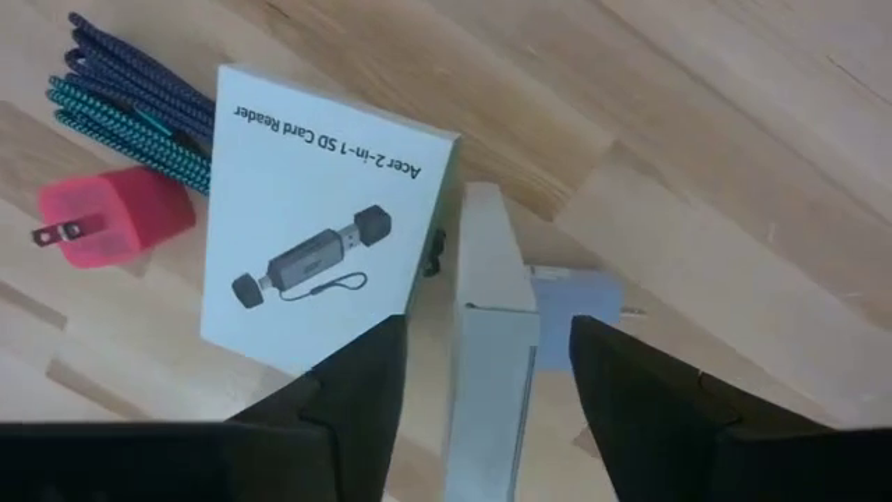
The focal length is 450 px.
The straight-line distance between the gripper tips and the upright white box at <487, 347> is 2.1 centimeters.
